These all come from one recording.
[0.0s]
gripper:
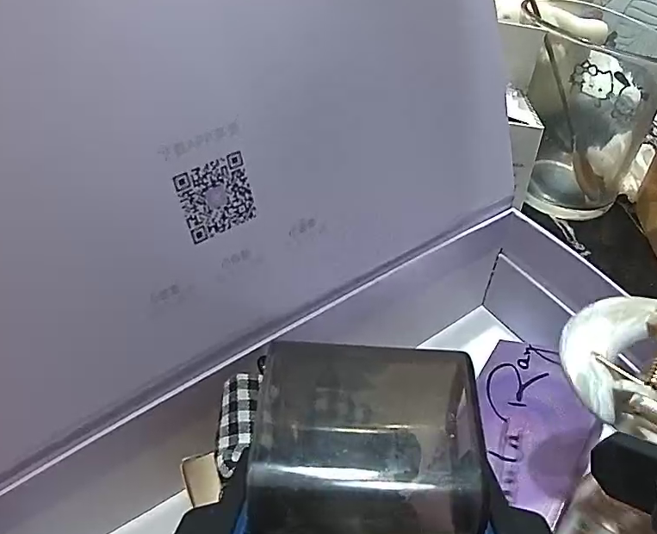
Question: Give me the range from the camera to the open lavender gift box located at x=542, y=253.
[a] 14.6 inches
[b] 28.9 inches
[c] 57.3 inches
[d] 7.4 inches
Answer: [d] 7.4 inches

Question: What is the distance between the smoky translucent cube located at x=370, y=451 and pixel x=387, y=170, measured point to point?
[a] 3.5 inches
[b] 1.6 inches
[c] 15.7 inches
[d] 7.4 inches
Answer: [a] 3.5 inches

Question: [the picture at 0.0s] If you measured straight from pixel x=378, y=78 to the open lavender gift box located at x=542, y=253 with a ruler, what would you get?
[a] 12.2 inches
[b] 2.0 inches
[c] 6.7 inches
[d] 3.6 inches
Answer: [d] 3.6 inches

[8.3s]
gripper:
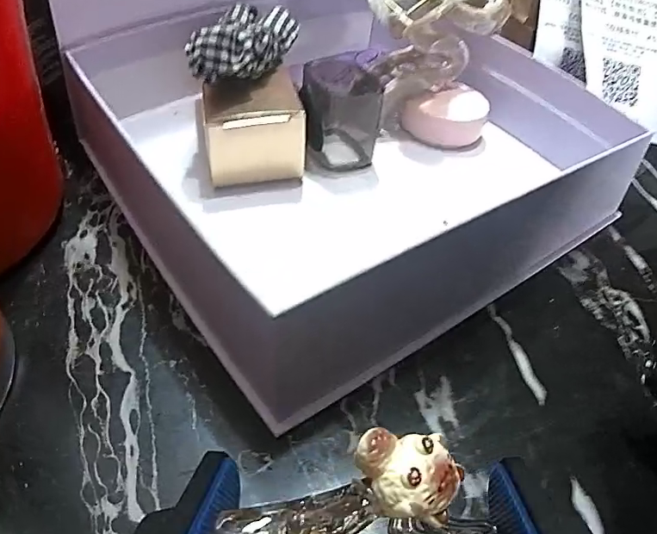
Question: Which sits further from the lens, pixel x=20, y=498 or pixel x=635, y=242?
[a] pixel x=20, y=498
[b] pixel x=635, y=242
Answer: [b] pixel x=635, y=242

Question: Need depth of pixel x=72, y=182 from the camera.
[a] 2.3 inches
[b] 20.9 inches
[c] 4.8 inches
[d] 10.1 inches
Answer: [d] 10.1 inches

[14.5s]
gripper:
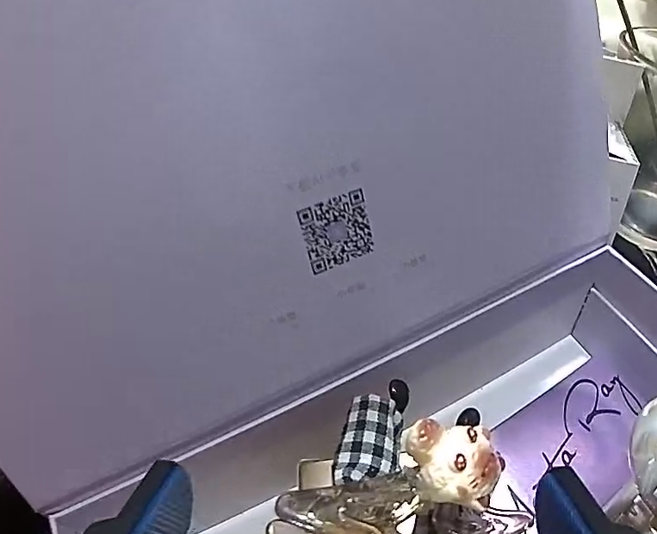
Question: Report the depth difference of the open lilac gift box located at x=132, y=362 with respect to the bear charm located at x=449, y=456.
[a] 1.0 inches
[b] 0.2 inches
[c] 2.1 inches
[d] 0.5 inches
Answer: [a] 1.0 inches

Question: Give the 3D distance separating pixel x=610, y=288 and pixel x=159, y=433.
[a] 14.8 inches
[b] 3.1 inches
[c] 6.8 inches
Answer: [c] 6.8 inches

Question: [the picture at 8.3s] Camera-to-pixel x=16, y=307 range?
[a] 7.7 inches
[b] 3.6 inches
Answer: [a] 7.7 inches

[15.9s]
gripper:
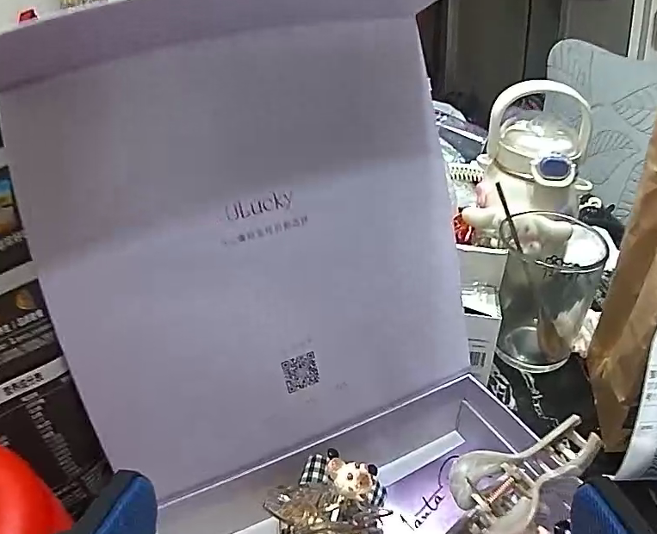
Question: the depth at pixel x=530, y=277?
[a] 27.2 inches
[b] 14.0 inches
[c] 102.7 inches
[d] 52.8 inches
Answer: [b] 14.0 inches

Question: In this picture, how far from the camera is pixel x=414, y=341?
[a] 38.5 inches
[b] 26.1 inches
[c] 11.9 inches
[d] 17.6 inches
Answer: [c] 11.9 inches

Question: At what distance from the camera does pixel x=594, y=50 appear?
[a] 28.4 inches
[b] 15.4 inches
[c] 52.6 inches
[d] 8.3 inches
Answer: [a] 28.4 inches

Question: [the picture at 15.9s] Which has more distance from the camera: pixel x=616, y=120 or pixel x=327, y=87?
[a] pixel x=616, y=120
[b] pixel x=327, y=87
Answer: [a] pixel x=616, y=120

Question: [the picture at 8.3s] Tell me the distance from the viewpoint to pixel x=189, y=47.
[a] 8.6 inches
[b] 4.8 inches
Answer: [a] 8.6 inches

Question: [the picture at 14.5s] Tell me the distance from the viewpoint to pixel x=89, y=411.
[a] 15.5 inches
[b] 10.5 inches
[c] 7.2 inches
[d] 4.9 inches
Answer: [d] 4.9 inches

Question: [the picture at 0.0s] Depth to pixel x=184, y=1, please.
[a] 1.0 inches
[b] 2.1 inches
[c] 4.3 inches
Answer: [c] 4.3 inches

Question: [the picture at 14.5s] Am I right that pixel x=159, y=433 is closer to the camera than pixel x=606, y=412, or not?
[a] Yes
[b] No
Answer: [a] Yes

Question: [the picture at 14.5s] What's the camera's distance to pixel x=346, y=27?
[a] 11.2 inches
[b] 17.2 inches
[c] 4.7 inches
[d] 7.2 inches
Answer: [c] 4.7 inches

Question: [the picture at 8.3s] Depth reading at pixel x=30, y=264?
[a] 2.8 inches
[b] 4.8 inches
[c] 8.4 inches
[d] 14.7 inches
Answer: [c] 8.4 inches

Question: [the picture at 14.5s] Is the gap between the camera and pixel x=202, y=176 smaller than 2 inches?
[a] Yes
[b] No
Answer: [b] No

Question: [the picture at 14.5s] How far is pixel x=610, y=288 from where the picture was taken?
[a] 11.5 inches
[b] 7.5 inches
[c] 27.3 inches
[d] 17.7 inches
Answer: [b] 7.5 inches

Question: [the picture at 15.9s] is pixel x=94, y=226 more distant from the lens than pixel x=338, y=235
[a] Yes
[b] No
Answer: [b] No

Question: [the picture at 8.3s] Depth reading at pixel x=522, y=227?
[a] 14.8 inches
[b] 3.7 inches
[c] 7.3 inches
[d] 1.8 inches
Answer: [c] 7.3 inches

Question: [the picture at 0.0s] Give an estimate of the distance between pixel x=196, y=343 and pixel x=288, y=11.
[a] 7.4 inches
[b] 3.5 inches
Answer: [b] 3.5 inches

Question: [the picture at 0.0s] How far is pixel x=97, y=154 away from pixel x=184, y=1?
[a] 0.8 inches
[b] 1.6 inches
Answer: [b] 1.6 inches

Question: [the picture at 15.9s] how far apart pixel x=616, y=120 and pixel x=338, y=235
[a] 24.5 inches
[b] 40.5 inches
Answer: [a] 24.5 inches

